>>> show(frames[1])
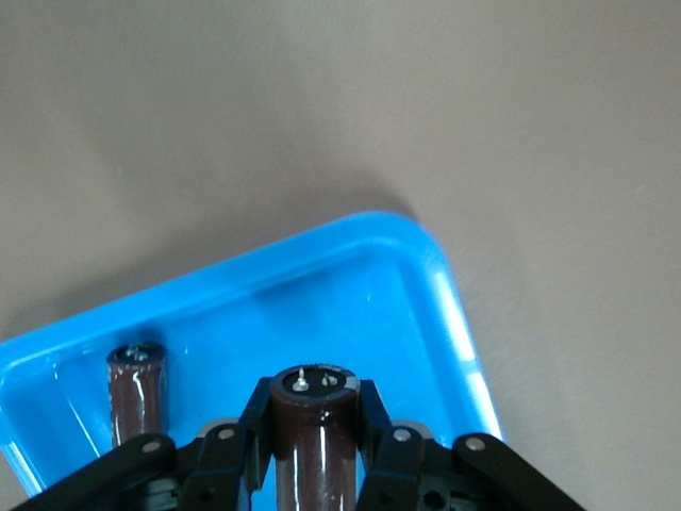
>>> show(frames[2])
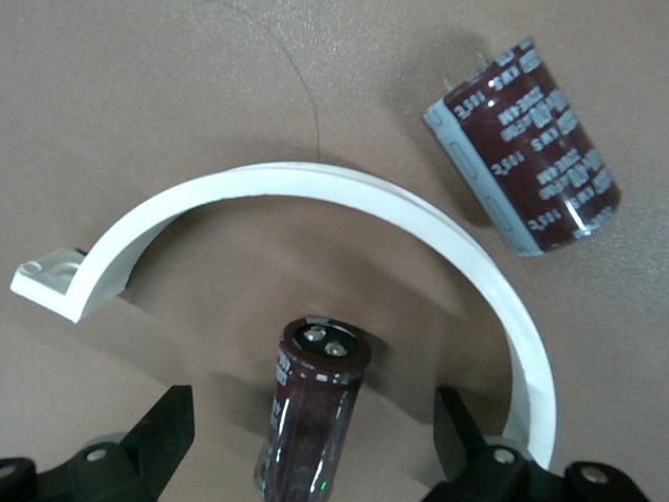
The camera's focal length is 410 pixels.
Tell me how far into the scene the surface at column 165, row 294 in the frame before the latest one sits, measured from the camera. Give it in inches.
7.9
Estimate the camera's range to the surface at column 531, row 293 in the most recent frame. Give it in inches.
5.1
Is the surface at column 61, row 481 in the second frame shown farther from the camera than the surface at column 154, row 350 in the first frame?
no
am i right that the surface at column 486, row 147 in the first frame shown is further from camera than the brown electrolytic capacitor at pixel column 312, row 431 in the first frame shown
yes
